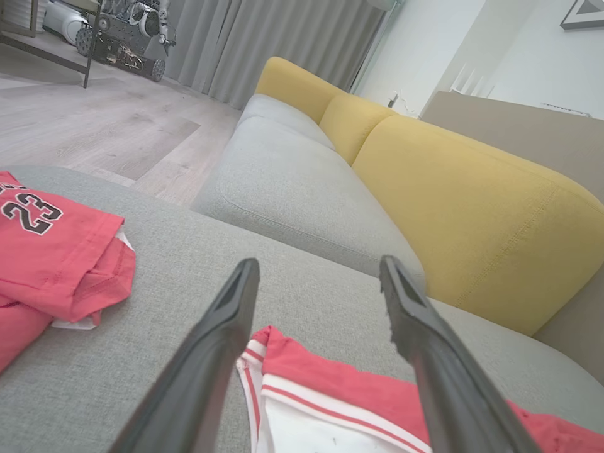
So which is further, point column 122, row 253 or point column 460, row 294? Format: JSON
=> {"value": "point column 460, row 294"}
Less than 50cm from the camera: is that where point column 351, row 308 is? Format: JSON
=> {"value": true}
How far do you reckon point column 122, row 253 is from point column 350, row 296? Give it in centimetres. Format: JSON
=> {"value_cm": 25.9}
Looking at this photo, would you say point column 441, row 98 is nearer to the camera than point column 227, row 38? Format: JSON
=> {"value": true}
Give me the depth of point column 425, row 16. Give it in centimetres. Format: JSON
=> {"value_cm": 224.2}
